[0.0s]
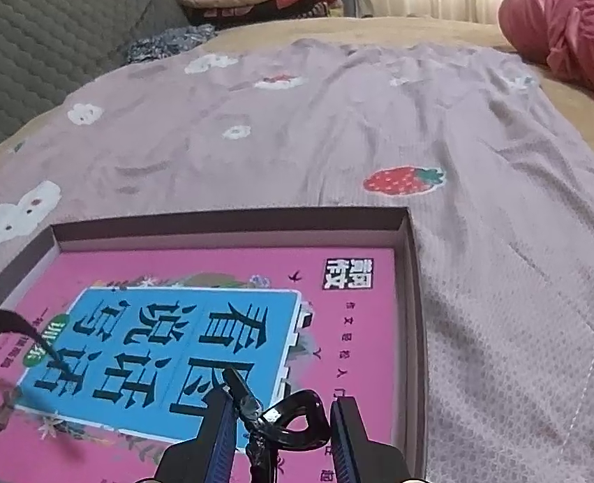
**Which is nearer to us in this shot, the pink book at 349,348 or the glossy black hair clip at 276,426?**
the glossy black hair clip

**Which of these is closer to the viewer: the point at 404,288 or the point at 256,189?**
the point at 404,288

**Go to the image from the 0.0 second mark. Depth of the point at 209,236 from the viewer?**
0.32 metres

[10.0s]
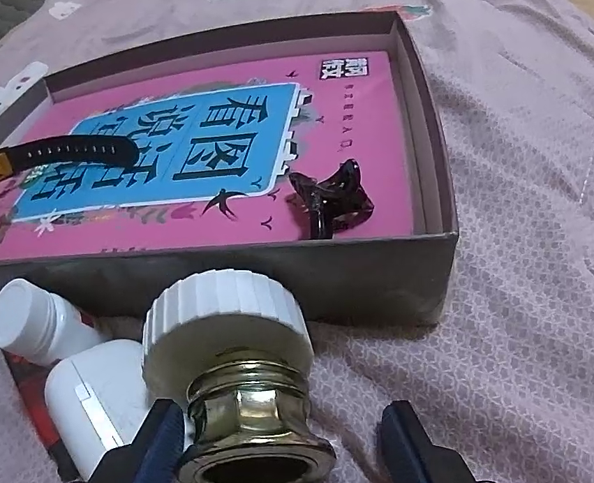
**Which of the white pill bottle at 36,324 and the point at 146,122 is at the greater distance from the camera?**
the point at 146,122

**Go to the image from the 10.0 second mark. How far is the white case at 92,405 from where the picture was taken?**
0.12 metres

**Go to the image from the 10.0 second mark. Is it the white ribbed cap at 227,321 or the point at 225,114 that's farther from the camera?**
the point at 225,114

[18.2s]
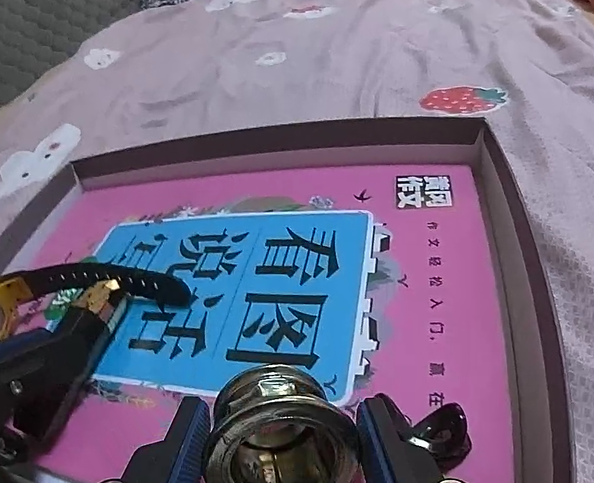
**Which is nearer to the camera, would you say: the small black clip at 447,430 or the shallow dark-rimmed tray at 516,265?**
the small black clip

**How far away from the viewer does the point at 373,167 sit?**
0.26 metres

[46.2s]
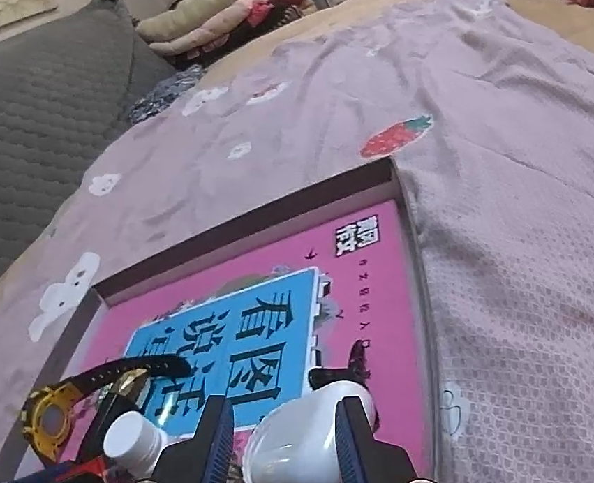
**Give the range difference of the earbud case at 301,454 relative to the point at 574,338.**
-0.03 metres

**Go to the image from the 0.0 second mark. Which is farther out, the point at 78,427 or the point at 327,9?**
the point at 327,9

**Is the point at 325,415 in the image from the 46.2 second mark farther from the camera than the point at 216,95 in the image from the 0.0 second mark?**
no

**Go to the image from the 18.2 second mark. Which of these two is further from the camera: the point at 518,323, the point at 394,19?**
the point at 394,19

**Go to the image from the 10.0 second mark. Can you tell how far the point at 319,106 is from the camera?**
0.23 metres

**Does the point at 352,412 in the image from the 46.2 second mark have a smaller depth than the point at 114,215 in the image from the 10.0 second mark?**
yes

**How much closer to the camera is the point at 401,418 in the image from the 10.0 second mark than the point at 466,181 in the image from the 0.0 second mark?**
0.26 metres

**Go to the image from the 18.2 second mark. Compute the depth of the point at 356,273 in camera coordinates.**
0.19 metres

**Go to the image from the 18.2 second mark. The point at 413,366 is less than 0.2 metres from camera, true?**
yes

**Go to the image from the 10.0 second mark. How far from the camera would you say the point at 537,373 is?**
0.12 metres

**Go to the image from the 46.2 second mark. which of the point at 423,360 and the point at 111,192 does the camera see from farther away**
the point at 111,192

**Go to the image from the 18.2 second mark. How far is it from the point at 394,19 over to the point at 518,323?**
0.50 metres

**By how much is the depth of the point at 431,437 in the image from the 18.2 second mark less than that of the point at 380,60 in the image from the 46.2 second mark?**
0.47 metres

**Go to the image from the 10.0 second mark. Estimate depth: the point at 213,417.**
0.10 metres

